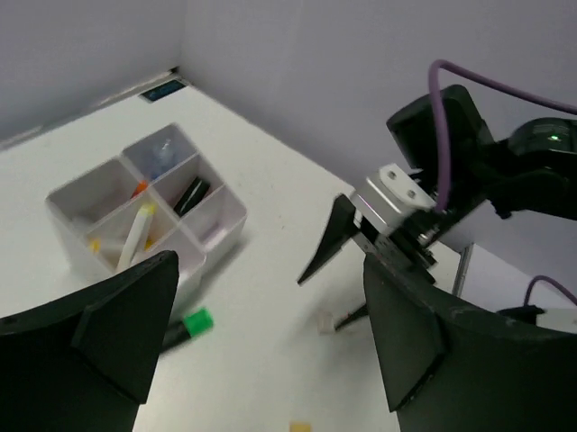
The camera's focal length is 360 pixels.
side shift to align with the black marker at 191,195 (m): 0.12 left
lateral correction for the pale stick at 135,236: left
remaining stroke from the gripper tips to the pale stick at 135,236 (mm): 161
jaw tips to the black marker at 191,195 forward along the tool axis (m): 0.25
